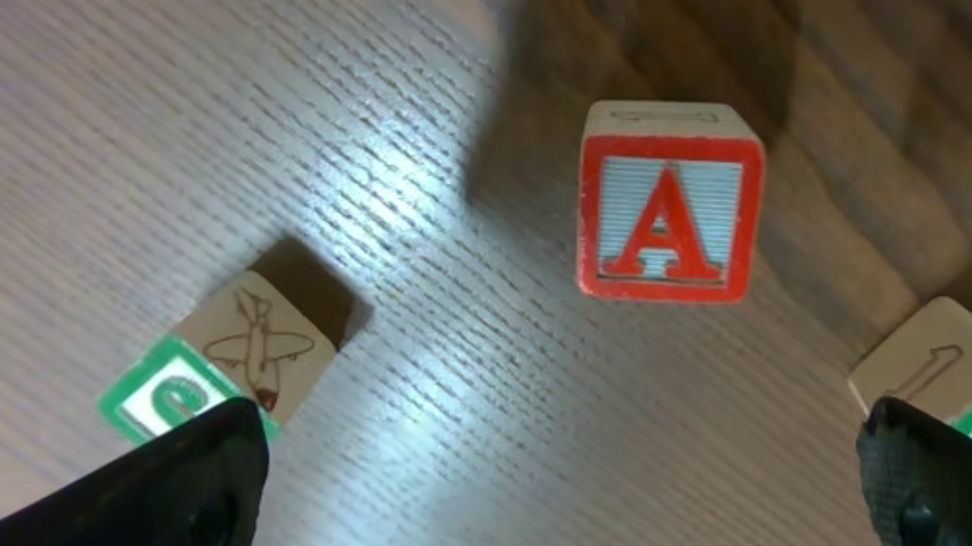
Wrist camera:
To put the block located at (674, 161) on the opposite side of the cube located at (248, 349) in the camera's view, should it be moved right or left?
left
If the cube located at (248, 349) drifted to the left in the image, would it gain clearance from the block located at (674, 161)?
yes
